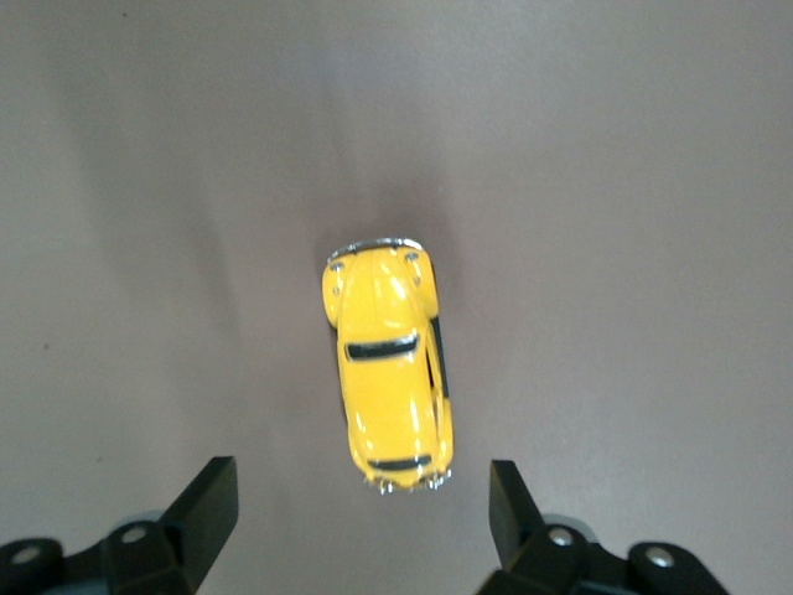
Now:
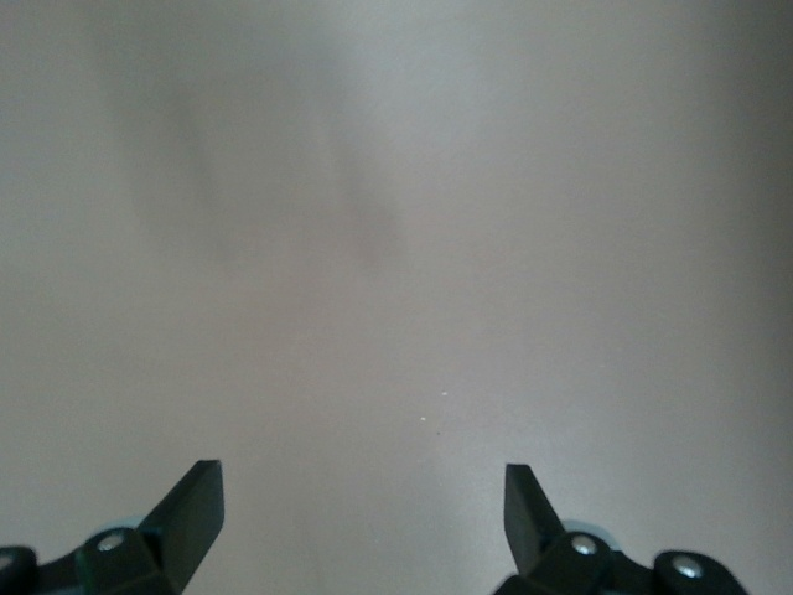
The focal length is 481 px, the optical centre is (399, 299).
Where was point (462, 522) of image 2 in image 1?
out of view
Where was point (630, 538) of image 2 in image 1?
out of view
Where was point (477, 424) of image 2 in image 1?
out of view
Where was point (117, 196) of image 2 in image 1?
[286, 335]
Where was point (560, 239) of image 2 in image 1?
out of view
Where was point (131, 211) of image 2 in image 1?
[307, 358]
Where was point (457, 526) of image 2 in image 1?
out of view
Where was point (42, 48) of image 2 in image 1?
[186, 110]
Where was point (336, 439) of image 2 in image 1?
out of view
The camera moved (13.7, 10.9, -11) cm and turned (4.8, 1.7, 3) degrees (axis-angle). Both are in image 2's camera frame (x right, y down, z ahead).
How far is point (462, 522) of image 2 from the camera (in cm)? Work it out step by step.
Same point in image 1: out of view, so can't triangulate
Depth ≈ 34.4 cm
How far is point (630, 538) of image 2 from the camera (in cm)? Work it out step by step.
Same point in image 1: out of view, so can't triangulate
Depth ≈ 34.3 cm
